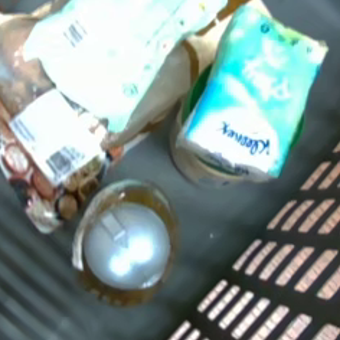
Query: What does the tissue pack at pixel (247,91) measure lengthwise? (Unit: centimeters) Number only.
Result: 7.8
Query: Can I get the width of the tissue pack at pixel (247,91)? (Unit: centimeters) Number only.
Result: 5.0
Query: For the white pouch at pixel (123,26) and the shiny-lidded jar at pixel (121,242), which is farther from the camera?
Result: white pouch
